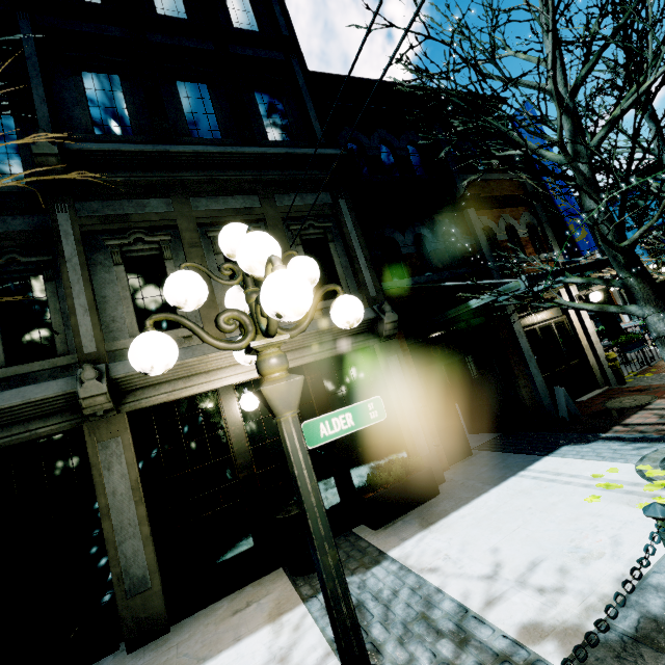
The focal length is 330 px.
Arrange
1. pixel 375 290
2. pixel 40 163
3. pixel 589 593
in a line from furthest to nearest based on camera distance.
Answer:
pixel 375 290 → pixel 40 163 → pixel 589 593

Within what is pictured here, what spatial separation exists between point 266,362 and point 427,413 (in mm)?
6079

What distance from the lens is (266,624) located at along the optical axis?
3.99 m

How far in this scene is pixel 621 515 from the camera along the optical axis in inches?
156

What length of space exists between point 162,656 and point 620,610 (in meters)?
4.89

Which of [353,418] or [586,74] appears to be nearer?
[353,418]

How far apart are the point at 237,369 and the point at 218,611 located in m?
3.37

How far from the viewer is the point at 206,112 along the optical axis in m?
6.86

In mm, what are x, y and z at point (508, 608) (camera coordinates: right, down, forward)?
(1668, 2612, 3148)

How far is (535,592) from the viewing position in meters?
3.23

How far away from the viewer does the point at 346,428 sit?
7.20ft

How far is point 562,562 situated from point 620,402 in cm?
646

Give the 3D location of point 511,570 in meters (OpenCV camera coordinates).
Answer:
(1.95, 2.60, 3.62)

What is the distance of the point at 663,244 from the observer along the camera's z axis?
355 inches

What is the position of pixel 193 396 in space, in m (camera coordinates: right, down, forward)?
(-2.26, 1.04, 5.43)

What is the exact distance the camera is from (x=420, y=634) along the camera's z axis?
317 cm

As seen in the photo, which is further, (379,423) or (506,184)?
(506,184)

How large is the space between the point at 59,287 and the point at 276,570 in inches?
224

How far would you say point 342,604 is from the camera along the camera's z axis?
1837 millimetres

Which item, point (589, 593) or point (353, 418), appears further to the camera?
point (589, 593)

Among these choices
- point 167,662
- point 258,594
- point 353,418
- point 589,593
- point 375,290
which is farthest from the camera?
point 375,290

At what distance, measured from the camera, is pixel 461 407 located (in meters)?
9.33

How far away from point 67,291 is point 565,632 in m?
7.03
